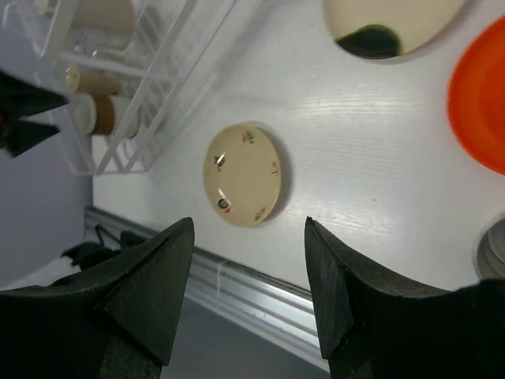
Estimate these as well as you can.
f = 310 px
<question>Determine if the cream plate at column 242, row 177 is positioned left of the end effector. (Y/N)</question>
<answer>Y</answer>
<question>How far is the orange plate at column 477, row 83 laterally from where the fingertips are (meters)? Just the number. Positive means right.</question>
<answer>0.207</answer>
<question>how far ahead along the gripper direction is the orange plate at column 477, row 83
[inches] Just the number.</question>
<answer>7.0</answer>
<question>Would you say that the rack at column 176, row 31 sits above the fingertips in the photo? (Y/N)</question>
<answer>Y</answer>
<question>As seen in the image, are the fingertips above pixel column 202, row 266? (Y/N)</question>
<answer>Y</answer>
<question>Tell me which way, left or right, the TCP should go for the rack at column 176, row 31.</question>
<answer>left</answer>
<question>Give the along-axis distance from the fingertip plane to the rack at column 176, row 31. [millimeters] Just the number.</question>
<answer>319</answer>
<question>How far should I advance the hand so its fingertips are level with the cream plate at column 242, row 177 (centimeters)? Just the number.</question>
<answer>23.3</answer>
